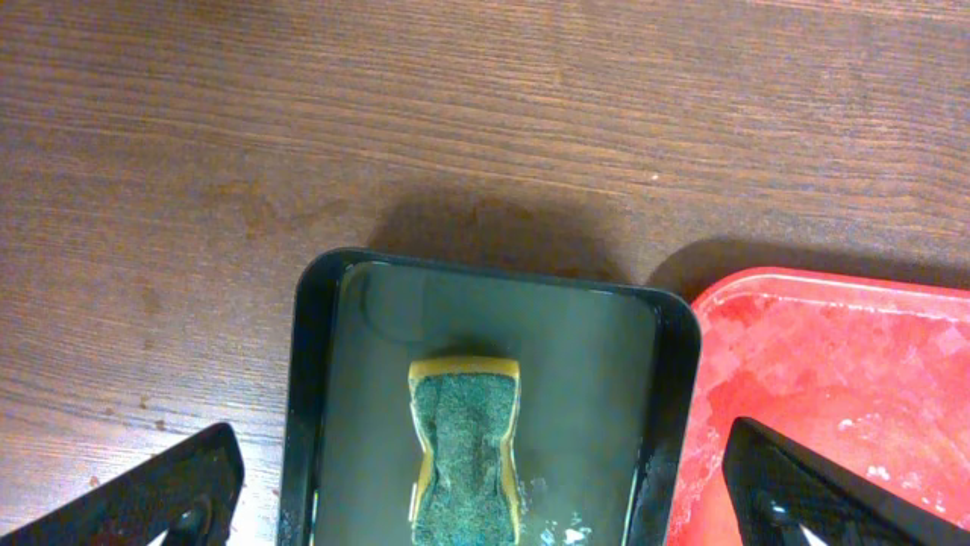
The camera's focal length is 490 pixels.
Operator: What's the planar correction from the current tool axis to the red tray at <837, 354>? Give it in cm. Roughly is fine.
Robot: 19 centimeters right, 8 centimeters down
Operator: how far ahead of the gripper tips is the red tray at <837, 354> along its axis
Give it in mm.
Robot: 148 millimeters
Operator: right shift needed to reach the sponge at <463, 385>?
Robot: no
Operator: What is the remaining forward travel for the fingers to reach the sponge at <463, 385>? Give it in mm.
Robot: 120 millimeters
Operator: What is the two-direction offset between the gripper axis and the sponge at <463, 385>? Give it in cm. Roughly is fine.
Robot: 1 centimeter left, 8 centimeters down
